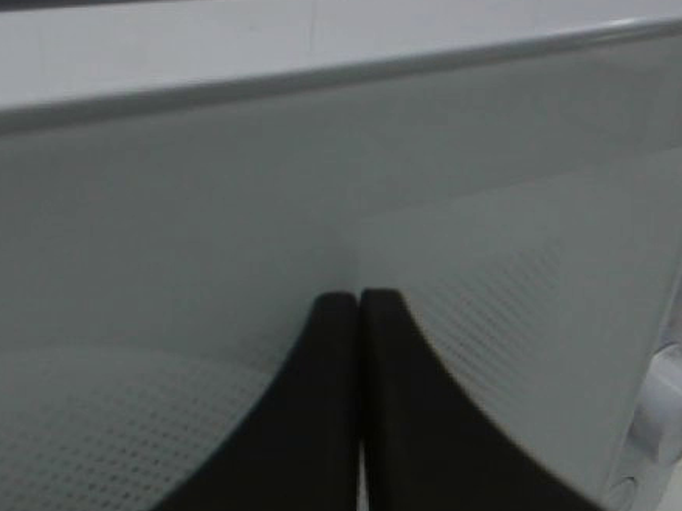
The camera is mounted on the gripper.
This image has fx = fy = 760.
Q: Does the point at column 543, row 65 or the point at column 306, row 355 sit farther from the camera?
A: My answer is the point at column 543, row 65.
Q: Determine whether the point at column 427, row 118 is positioned at a distance of less than 30 cm from the camera.
A: Yep.
Q: Depth estimate for the point at column 448, row 126, please. Give it in cm.
A: The point at column 448, row 126 sits about 11.7 cm away.
Q: At what distance from the camera does the point at column 383, row 308 appear, in cm?
A: The point at column 383, row 308 sits about 11.1 cm away.
Q: Distance from the point at column 306, row 355 to the point at column 295, row 101, in cm?
A: About 3.3 cm.
